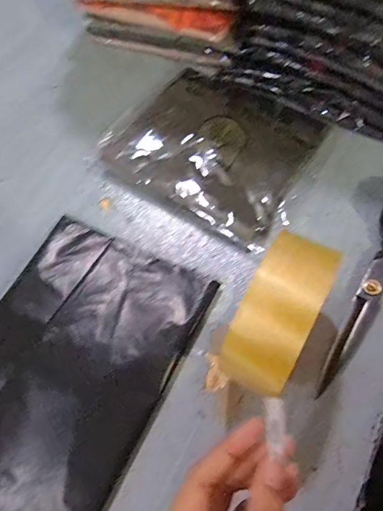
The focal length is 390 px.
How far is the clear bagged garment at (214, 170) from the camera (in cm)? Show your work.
Endpoints: (105, 135), (272, 224)
True span ≈ 22.7 cm
Apparent span = √((272 - 105)² + (224 - 135)²) = 189 px
Distance from the camera = focal length × true span / apparent span = 390 × 22.7 / 189 = 46.8 cm
